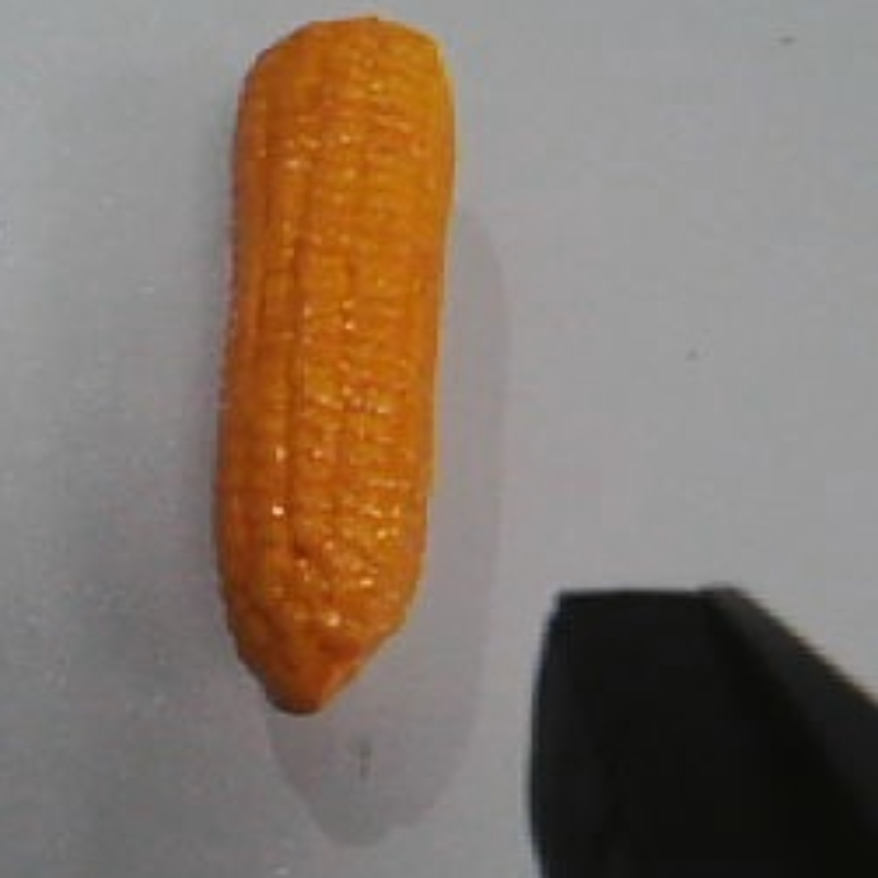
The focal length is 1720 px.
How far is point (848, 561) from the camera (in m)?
0.33
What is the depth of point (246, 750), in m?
0.31
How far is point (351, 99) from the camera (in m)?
0.33
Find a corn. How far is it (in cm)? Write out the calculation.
Location: (344, 145)
Edge pixels: (314, 709), (351, 17)
Size in pixels = sqrt((351 - 314)^2 + (709 - 17)^2) = 693 px
True size ≈ 13.2 cm
Distance = focal length * true size / size in pixels = 1720 * 13.2 / 693 = 32.8 cm
